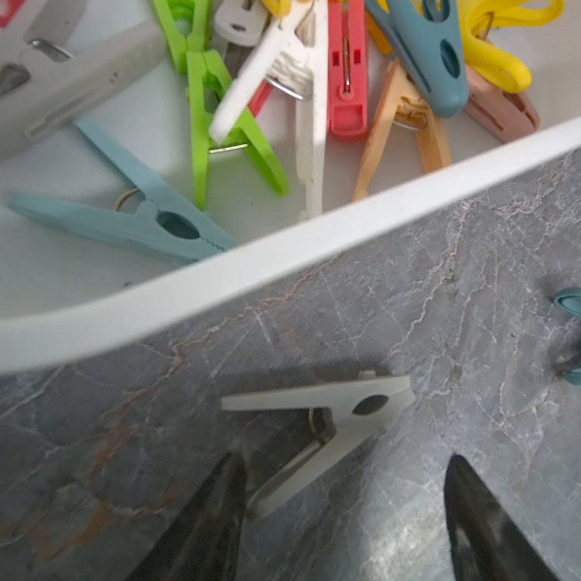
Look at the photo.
How far forward of the tool tip is the grey peg at (344,426), along the tool axis, in inches?
Approx. 0.5 inches.
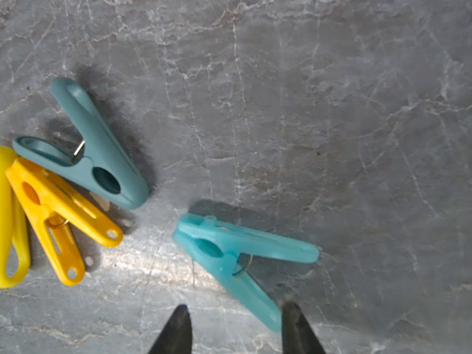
How far forward of the tool tip is the light-blue clothespin at (227,253), along the tool axis, in inches?
Approx. 0.9 inches.
